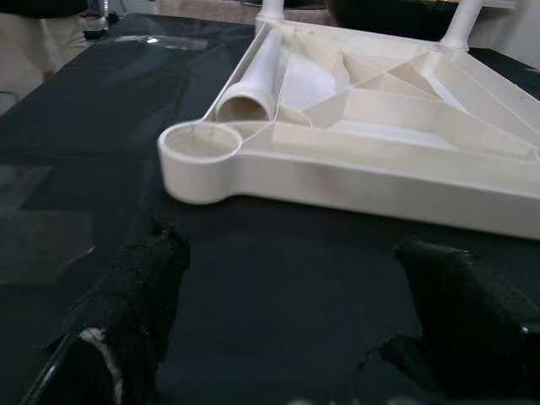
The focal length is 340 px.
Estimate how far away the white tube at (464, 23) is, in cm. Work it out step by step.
Real span ≈ 3.3 cm
Endpoints: (452, 19), (473, 26)
Span in pixels = √((473 - 452)² + (26 - 19)²) = 22 px
Distance = focal length × real span / span in pixels = 340 × 3.3 / 22 = 51.0 cm
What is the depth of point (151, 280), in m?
0.075
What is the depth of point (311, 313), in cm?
17.7
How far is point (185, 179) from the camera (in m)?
0.220
